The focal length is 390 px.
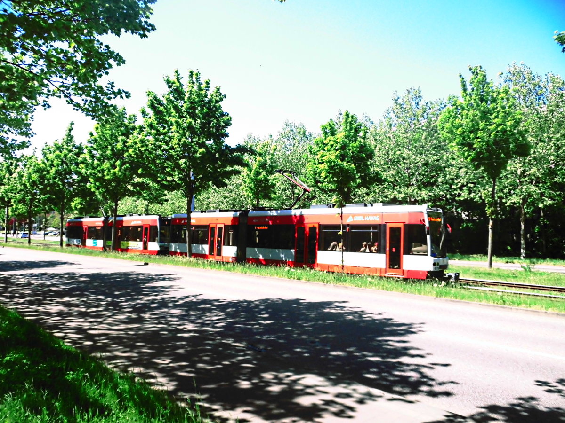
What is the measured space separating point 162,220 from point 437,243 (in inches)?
848

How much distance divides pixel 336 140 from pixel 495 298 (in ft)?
56.2

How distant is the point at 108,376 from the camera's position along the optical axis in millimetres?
4840

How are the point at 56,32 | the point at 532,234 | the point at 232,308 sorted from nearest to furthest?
the point at 56,32 → the point at 232,308 → the point at 532,234

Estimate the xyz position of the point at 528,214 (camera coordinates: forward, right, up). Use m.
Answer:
(34.94, 22.03, -0.23)

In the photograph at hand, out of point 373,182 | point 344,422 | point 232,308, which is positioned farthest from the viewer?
point 373,182

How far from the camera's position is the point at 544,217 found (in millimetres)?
37812

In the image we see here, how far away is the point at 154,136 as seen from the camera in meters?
23.9

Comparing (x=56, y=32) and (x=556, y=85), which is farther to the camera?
(x=556, y=85)

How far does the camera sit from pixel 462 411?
452 cm

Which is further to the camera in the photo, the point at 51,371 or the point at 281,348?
the point at 281,348

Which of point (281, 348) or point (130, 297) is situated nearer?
point (281, 348)

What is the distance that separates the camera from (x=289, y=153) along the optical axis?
168 ft

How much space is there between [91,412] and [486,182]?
107 ft

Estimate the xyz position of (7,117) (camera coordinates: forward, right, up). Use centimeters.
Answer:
(1330, -936, 321)

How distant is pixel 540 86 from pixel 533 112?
8.96 metres

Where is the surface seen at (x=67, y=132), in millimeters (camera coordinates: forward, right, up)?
(39531, -21781, 8022)

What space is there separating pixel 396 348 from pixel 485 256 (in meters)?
36.0

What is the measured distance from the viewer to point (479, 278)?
1900 cm

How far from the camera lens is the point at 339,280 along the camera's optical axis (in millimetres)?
15312

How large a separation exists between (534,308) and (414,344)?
17.8ft

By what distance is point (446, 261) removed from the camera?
16141 millimetres

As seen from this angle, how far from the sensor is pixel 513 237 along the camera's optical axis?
40812 millimetres
